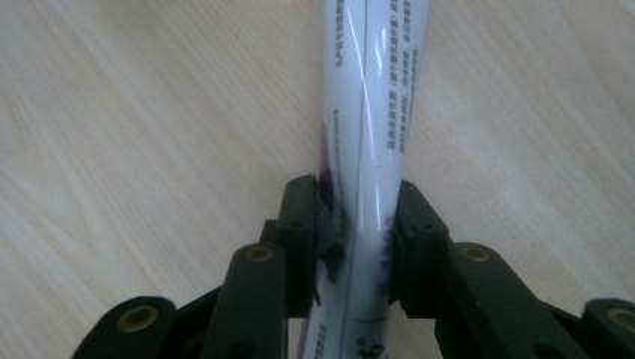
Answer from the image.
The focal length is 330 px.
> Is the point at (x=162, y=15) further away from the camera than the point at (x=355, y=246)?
Yes.
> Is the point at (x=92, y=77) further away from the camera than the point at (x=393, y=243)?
Yes.
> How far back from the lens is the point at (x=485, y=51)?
0.113 meters.
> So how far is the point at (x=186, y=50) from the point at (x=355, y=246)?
0.097 meters.
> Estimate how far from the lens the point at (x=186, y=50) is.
0.121 meters.
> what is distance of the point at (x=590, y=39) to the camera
0.110 meters.
